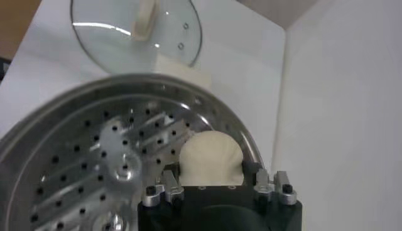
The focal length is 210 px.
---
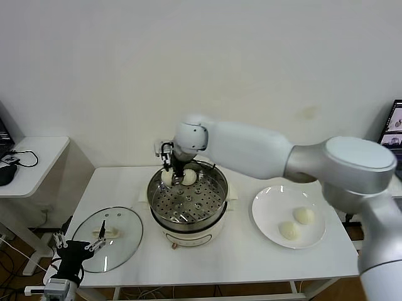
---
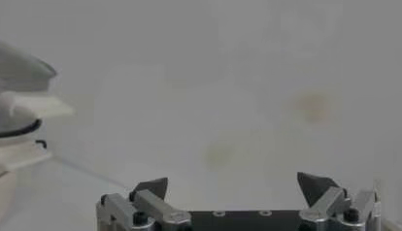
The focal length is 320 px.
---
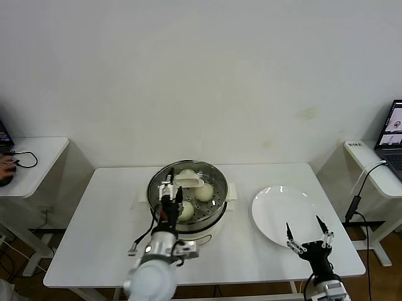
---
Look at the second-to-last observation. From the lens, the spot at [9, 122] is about 354 millimetres away.
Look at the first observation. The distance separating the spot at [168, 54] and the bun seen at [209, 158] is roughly 324 millimetres.
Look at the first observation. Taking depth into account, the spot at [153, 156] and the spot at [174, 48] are 293 millimetres apart.
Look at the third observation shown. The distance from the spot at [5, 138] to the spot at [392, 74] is 719 millimetres.
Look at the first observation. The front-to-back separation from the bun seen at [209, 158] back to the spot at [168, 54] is 249 millimetres.
